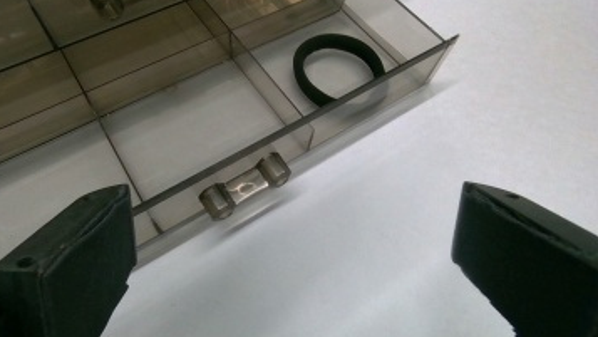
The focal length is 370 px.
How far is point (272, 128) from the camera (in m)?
0.17
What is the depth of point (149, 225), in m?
0.13
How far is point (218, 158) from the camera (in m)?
0.16
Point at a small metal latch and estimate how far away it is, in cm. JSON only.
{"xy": [223, 197], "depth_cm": 13.2}
